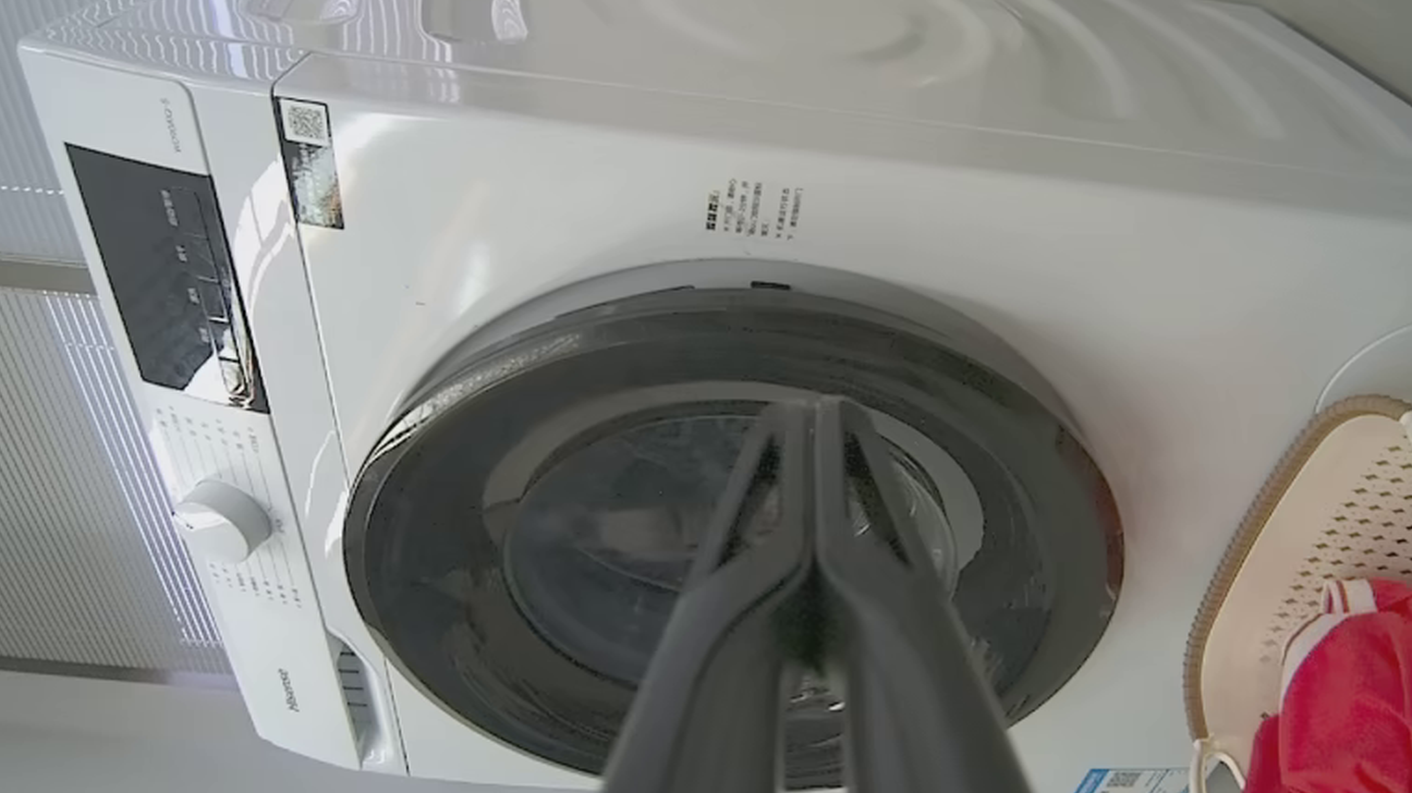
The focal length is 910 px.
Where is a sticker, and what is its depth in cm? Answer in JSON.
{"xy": [749, 209], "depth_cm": 46.6}
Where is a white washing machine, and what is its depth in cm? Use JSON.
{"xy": [542, 182], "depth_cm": 45.8}
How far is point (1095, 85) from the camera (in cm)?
60.0
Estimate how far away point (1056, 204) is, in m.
0.463
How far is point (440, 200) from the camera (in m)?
0.462
